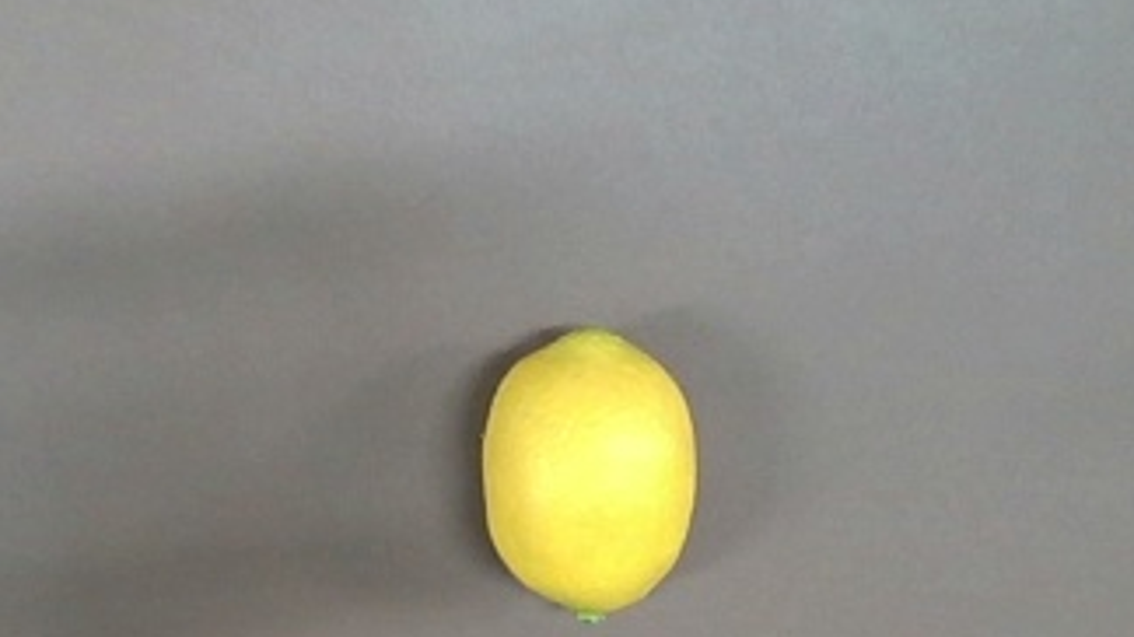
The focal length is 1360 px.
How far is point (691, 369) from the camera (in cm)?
41.5
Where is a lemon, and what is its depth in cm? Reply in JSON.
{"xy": [593, 446], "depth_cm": 36.6}
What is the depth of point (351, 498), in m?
0.429
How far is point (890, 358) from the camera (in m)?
0.413
